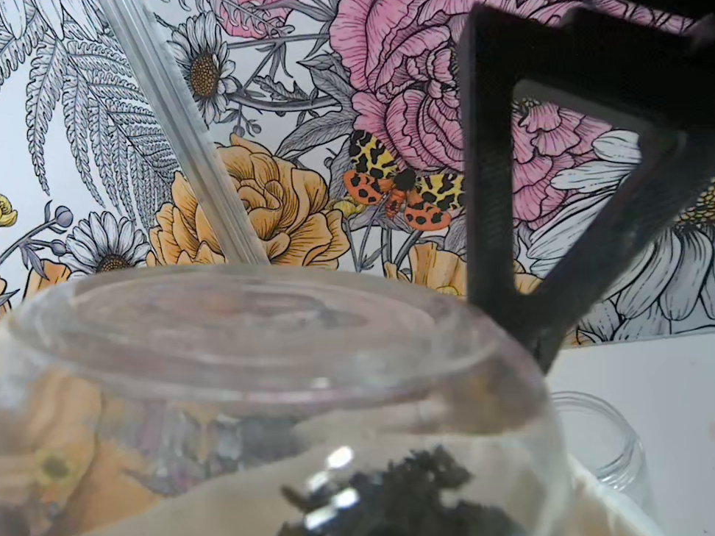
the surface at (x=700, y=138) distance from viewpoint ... 13 centimeters
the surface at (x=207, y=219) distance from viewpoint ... 66 centimeters
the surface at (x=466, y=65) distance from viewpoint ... 13 centimeters
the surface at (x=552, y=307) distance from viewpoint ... 13 centimeters
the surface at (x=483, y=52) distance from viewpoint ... 13 centimeters
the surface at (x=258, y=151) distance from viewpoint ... 63 centimeters
